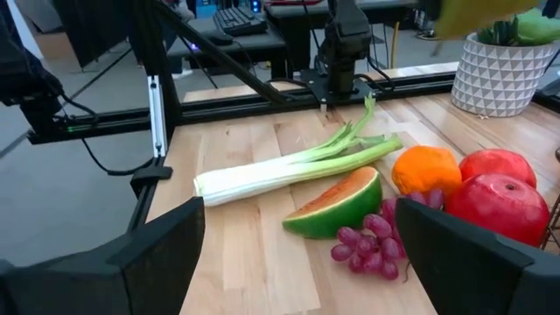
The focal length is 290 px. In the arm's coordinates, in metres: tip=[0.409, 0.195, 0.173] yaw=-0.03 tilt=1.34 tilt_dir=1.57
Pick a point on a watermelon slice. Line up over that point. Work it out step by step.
Watermelon slice: pixel (351, 200)
Spot straight below the gripper: below the picture
Error right in the picture ~ 0.056 m
Error up in the picture ~ 0.155 m
Picture right, in the arm's axes = (cos(yaw), sin(yaw)) = (cos(-0.03), sin(-0.03)) = (1.000, -0.030)
Picture up, in the arm's axes = (-sin(yaw), cos(yaw)) = (0.030, 1.000)
Move = error right * picture right + error up * picture up = 0.056 * (1.000, -0.030) + 0.155 * (0.030, 1.000) = (0.061, 0.153) m
New position = tip + move = (0.409, 0.195) + (0.061, 0.153) = (0.470, 0.348) m
Length of the move = sqrt(0.061**2 + 0.153**2) = 0.165 m
Lined up already (within 0.02 m)? 0.165 >= 0.02, so no
